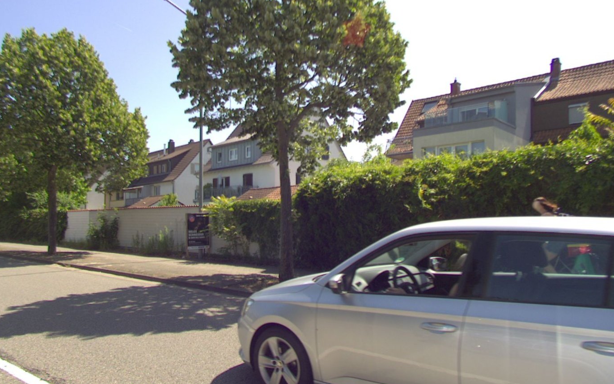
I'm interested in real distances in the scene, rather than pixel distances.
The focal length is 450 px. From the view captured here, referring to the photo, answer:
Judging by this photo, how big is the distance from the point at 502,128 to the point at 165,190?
36.3m

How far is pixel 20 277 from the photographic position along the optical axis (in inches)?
520

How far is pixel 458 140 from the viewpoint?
25333 mm

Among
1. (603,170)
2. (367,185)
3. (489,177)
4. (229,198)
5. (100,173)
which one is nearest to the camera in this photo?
(603,170)

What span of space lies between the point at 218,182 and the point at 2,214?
1833 cm

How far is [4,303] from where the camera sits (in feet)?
27.9

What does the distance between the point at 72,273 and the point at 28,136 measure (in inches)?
200

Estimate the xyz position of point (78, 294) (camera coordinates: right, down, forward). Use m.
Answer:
(-5.31, 2.30, 9.87)

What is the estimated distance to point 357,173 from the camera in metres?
13.4

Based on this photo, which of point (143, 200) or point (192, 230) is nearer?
point (192, 230)

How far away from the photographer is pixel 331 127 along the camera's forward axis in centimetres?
997

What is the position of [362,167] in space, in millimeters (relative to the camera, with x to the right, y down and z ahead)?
(1863, -823, 15546)

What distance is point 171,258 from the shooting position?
1652 cm

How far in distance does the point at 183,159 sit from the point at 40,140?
40.5 meters

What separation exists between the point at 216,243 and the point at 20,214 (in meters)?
23.3

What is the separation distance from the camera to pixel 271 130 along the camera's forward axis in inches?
392

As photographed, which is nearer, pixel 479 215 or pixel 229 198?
pixel 479 215

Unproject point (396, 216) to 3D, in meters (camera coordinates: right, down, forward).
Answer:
(2.05, 0.56, 10.46)

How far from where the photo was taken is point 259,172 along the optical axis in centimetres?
3735

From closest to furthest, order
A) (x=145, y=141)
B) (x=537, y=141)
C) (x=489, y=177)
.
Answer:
(x=489, y=177) < (x=145, y=141) < (x=537, y=141)

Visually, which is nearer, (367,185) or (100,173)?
(367,185)

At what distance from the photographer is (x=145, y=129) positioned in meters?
17.9

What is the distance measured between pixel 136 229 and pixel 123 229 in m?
1.15
